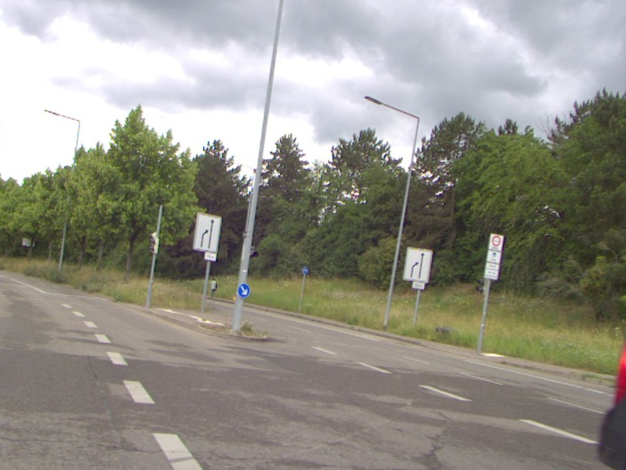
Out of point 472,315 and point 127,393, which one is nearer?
point 127,393

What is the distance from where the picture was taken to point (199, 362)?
12300mm

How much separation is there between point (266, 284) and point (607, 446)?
56552 mm

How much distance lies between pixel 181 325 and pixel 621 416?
1630 cm

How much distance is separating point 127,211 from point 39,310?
16.6m

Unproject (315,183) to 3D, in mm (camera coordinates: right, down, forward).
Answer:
(41, -5297, 72592)

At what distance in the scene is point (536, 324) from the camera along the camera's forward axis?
1385 inches

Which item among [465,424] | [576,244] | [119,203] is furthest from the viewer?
[576,244]

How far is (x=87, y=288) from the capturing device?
33.9 m

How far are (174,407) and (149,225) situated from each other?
97.8 ft

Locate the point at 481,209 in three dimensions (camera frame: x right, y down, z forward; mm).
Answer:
(11252, -1553, 46404)

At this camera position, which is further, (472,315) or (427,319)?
(472,315)

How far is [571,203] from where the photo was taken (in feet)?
140

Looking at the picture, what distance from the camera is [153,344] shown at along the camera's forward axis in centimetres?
1446

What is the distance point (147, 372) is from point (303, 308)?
36.2 meters

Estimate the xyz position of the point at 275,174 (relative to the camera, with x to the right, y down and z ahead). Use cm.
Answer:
(-425, -634, 7343)

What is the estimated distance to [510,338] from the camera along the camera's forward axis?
95.8 feet

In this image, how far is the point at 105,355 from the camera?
453 inches

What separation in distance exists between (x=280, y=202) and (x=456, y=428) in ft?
199

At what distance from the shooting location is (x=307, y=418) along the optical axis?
26.9ft

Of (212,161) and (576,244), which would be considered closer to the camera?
(576,244)

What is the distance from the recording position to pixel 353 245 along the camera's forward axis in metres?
60.4

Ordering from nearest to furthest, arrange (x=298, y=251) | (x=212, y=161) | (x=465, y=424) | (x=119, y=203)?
(x=465, y=424) → (x=119, y=203) → (x=298, y=251) → (x=212, y=161)
